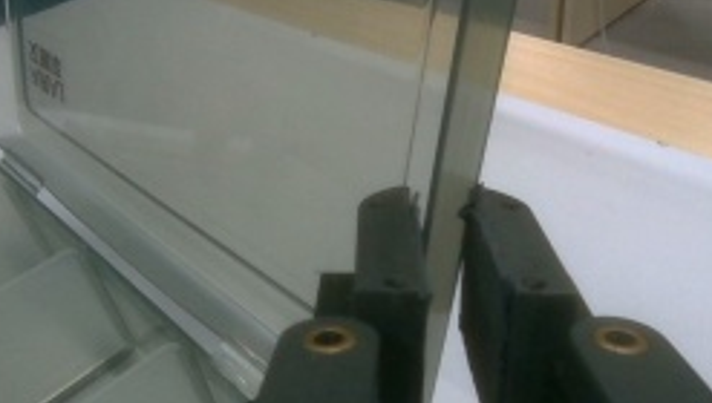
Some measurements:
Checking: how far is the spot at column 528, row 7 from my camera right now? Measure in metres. 1.886 metres
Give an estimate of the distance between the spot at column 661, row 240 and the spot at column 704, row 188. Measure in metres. 0.034 metres
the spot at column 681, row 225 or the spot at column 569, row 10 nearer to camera the spot at column 681, row 225
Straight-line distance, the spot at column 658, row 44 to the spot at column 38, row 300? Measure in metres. 1.799 metres
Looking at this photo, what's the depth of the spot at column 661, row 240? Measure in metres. 0.199 metres
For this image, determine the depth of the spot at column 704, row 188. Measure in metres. 0.216 metres
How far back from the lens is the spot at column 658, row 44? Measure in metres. 1.653 metres
